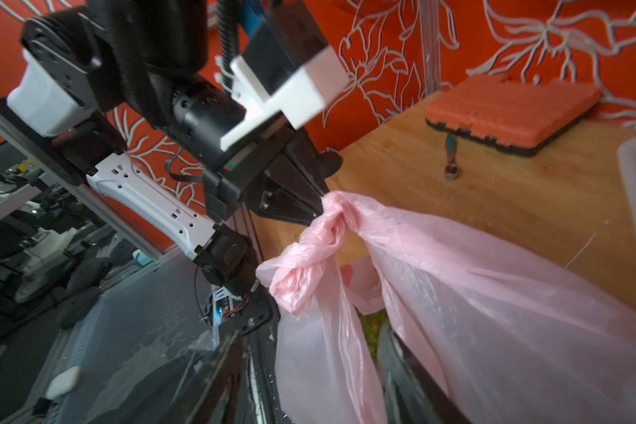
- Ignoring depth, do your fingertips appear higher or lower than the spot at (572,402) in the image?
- higher
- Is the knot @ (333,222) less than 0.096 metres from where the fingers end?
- yes
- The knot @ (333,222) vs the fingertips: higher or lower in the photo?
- higher
